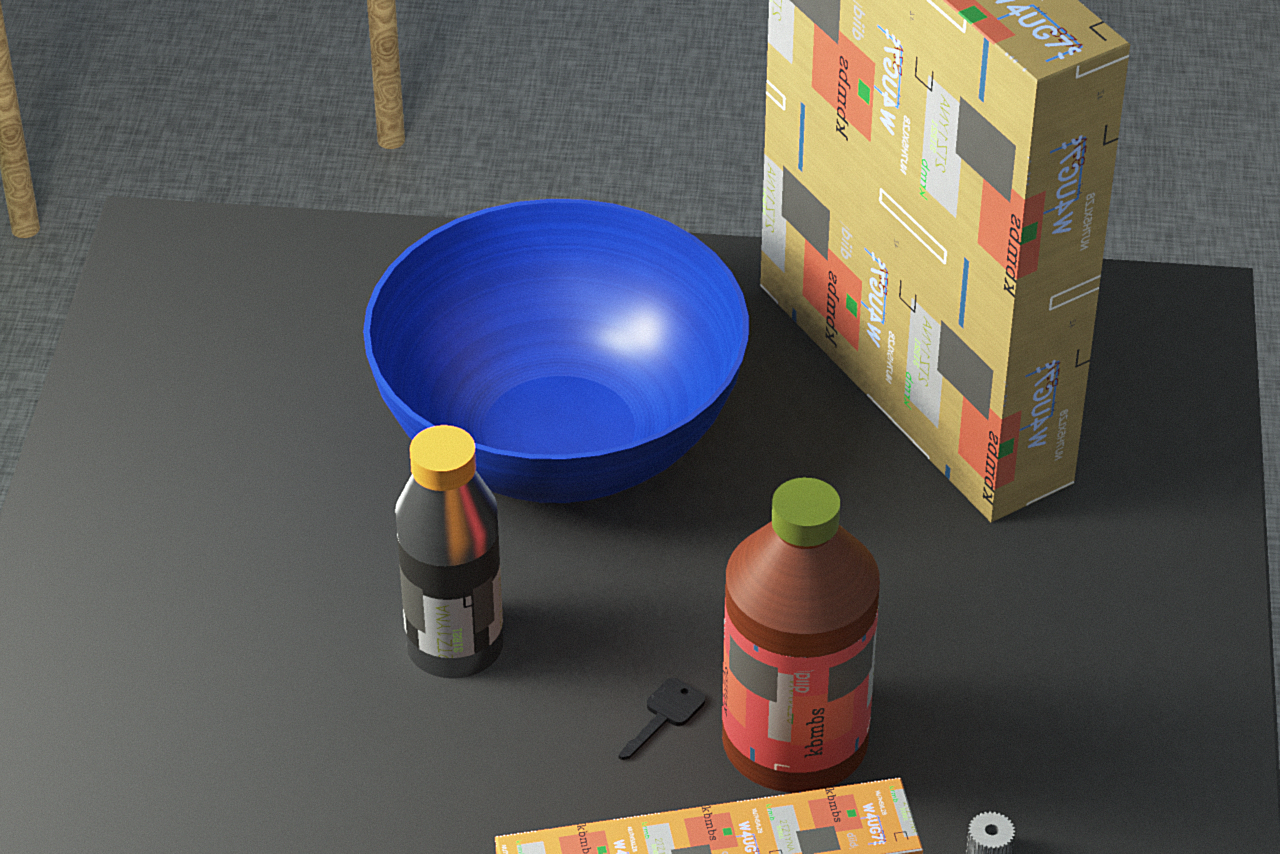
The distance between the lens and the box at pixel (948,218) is 1.57 m.
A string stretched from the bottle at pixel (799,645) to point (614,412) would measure 0.29 m.
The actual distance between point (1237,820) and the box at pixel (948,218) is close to 0.32 m.
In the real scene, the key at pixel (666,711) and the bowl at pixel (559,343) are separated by 0.26 m, point to point.
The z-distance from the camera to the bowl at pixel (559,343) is 1.73 m.
